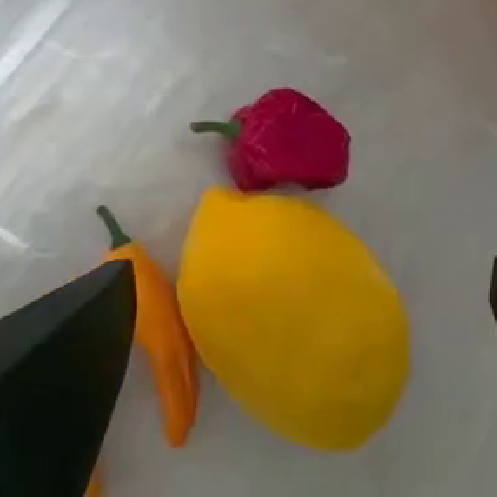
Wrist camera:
what is distance between the yellow rounded fruit at pixel column 285, row 291 and the slim orange pepper at pixel column 162, row 337
No need to be exact. 4 centimetres
Please tell me how long the yellow rounded fruit is. No need to be exact. Around 6 centimetres long.
Would the yellow rounded fruit make it through a 9.8 centimetres-wide passage? Yep.
Checking: how far is the slim orange pepper at pixel column 162, row 337 from my camera right now? No need to be exact. 14 centimetres, roughly.
